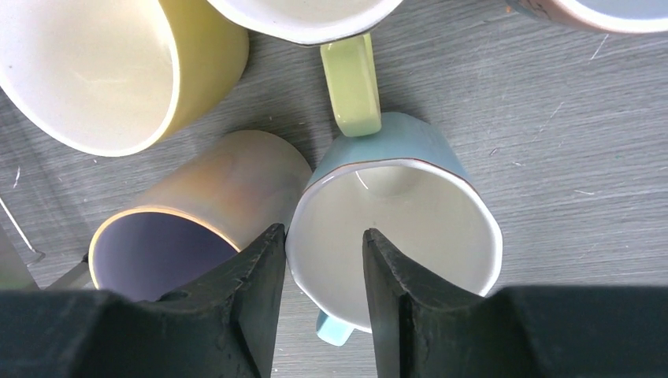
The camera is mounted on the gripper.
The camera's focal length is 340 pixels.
Operator: Suppose another picture is butted against this photo's left edge. Is the yellow mug seen at (x=119, y=67) nearer that shared border than the opposite edge?
[A] yes [B] no
Robot: A
Operator: If this photo were turned upside down, which would then appear lower in it: the purple-lined mug seen at (x=198, y=216) or the yellow mug seen at (x=119, y=67)?
[A] the purple-lined mug [B] the yellow mug
Robot: B
Operator: A point one quarter of the way from the light blue mug seen at (x=388, y=185) toward the yellow mug seen at (x=119, y=67) lies on which side of the light blue mug seen at (x=388, y=185), right or left?
[A] left [B] right
Robot: A
Operator: Which object has less sideways clearance from the picture's right border, the light blue mug seen at (x=388, y=185) or the purple-lined mug seen at (x=198, y=216)?
[A] the light blue mug [B] the purple-lined mug
Robot: A
Operator: If the right side of the image is trimmed away right up to the gripper, is the purple-lined mug seen at (x=198, y=216) removed?
[A] no [B] yes
Robot: A
